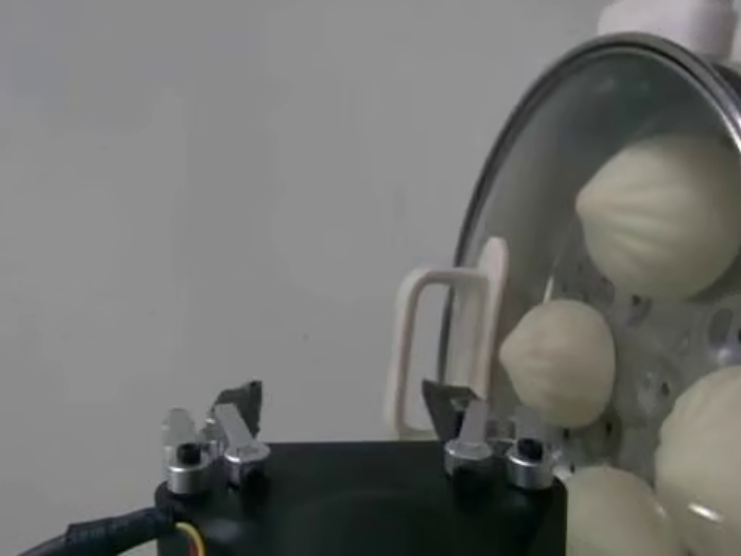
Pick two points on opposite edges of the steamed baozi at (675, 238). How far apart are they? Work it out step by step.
Actual span ≈ 7.8 cm
Edges: (644, 140), (693, 295)
Span in pixels = sqrt((693 - 644)^2 + (295 - 140)^2) = 163 px
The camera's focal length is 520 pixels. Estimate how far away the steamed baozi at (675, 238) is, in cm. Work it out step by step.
Depth = focal length * actual span / span in pixels = 520 * 7.8 / 163 = 24.9 cm
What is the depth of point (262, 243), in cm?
58.7
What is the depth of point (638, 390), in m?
0.276
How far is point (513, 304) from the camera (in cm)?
36.5
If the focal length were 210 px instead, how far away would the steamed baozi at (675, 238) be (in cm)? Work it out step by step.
Depth = focal length * actual span / span in pixels = 210 * 7.8 / 163 = 10.0 cm
